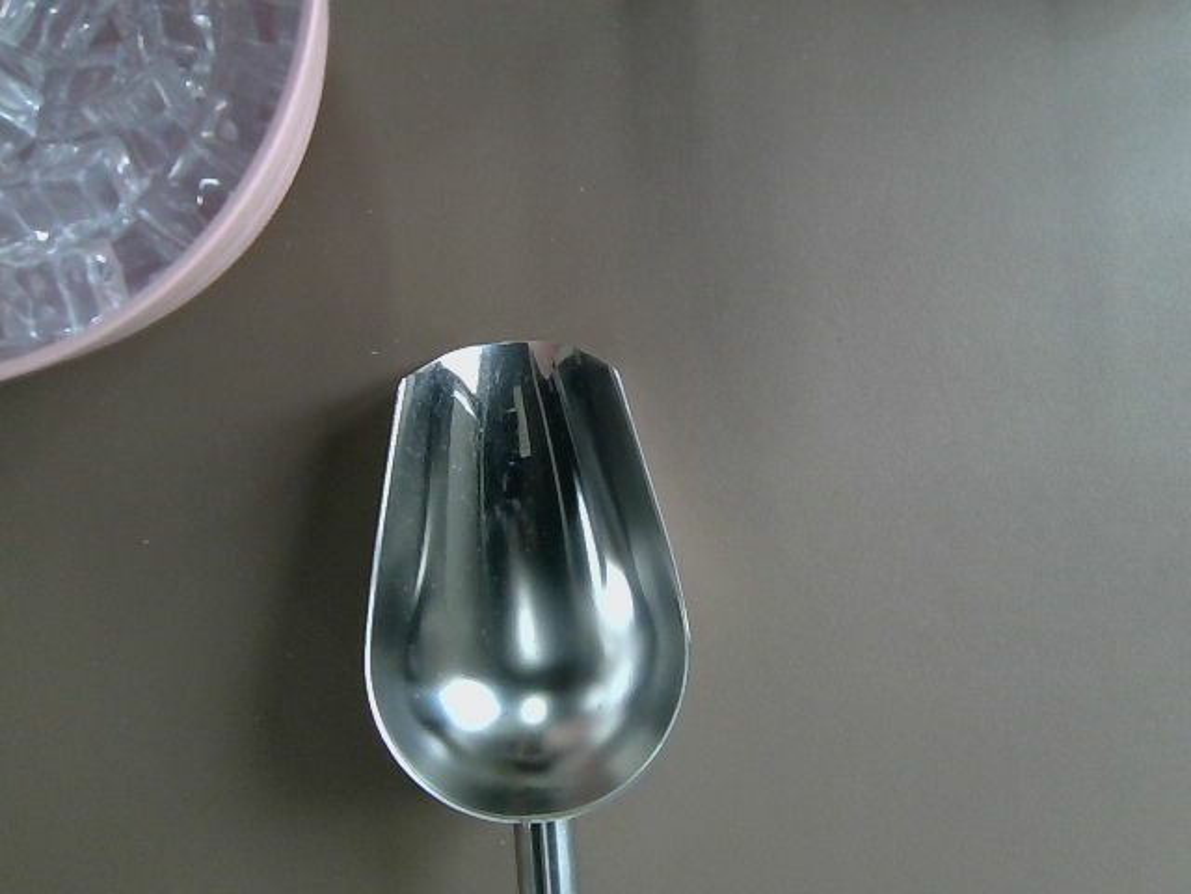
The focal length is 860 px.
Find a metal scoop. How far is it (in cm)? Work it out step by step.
Pixel: (527, 647)
Edges: (513, 823), (550, 345)
Size in the image = sqrt((550 - 513)^2 + (823 - 345)^2) = 479 px
Actual size: about 14.9 cm
Distance = focal length * actual size / size in the image = 860 * 14.9 / 479 = 26.8 cm
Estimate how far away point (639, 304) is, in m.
0.300
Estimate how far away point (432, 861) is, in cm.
30.6
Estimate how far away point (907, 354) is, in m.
0.306
